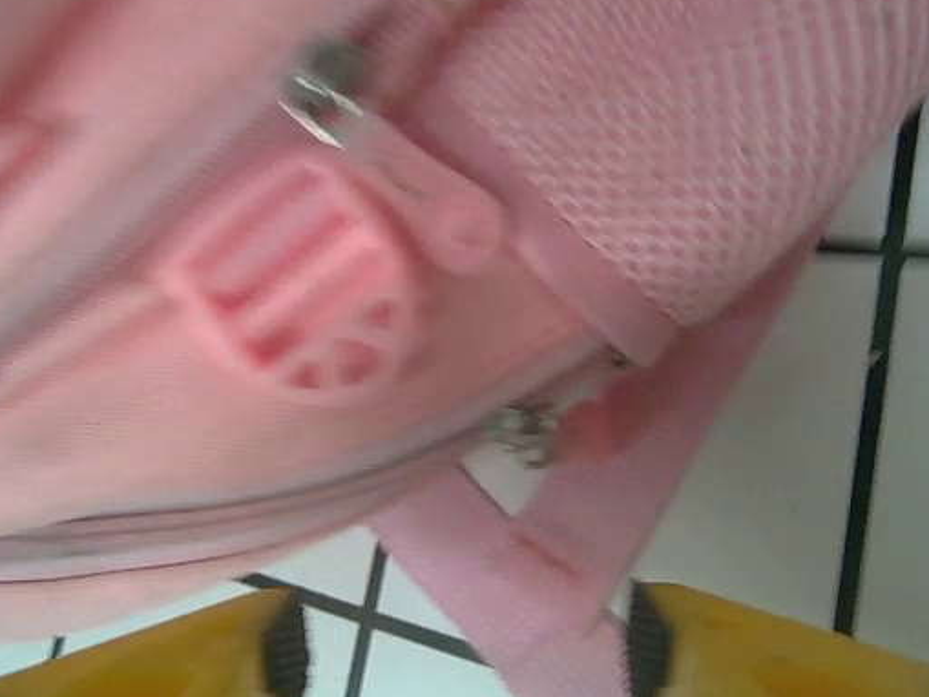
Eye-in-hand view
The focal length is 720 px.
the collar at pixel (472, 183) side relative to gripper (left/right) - no collar visible
